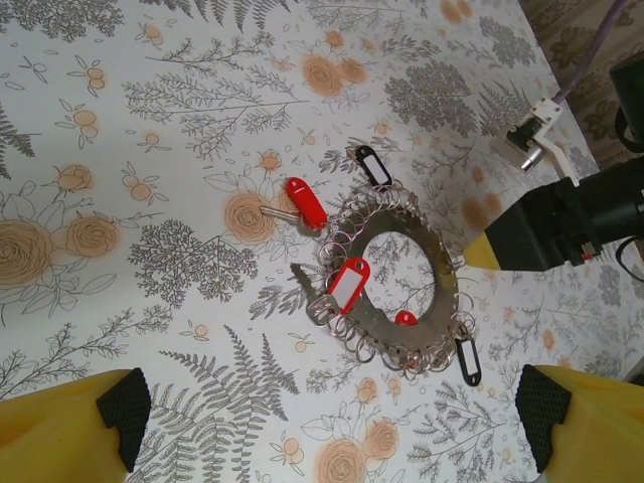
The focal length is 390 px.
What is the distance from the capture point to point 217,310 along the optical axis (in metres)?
0.268

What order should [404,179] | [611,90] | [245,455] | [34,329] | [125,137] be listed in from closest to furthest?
1. [34,329]
2. [245,455]
3. [125,137]
4. [404,179]
5. [611,90]

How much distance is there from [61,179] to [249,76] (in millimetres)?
172

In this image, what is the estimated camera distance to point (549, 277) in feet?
1.543

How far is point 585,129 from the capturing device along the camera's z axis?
0.678 metres

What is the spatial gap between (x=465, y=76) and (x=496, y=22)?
0.172 metres

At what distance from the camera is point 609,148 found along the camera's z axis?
0.656 metres

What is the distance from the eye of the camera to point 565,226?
0.953 feet

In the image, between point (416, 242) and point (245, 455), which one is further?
point (416, 242)

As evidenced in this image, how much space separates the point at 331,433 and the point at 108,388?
0.770 feet

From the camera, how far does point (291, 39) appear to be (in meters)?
0.375

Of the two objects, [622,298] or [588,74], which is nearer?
[622,298]

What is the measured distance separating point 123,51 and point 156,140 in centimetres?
7.4

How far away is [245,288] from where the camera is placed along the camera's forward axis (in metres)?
0.282

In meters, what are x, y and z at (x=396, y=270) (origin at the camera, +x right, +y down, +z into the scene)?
(0.065, 0.025, 0.356)

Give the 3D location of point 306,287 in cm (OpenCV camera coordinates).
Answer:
(-1.5, 3.5, 30.6)

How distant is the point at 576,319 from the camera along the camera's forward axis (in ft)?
1.549
